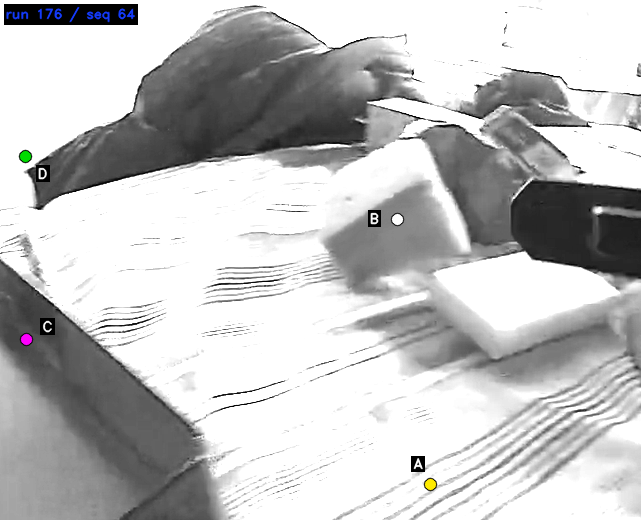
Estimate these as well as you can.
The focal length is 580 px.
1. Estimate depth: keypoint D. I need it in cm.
88.8 centimeters
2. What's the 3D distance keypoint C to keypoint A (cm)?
21.2 centimeters
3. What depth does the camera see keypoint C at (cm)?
27.3 centimeters
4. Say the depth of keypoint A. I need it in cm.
18.9 centimeters
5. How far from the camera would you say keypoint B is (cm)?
30.3 centimeters
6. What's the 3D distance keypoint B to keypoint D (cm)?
80.5 centimeters
